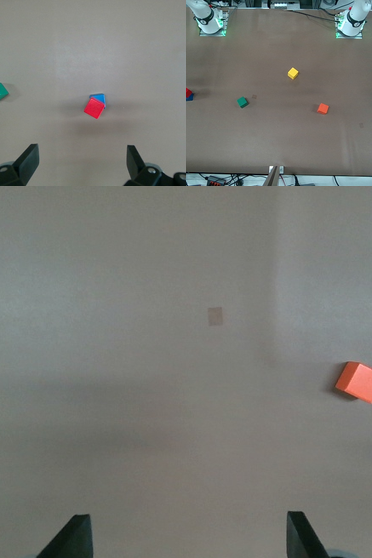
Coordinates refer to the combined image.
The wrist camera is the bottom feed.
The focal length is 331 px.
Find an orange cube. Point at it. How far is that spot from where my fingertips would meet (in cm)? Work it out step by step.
Where the fingertips would meet: pixel (191, 518), depth ≈ 16.4 cm
Orange cube: pixel (359, 381), depth ≈ 51.3 cm
Forward = object depth − fingertip depth = 51.3 − 16.4 = 34.9 cm
Right of the fingertips ≈ 24.0 cm
Down from the fingertips ≈ -8.2 cm
Total distance = √(forward² + right² + down²) = √(34.9² + 24.0² + (-8.2)²) = 43.1 cm
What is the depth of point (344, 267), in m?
0.532
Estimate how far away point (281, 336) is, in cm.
55.1
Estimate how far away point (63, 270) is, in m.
0.545
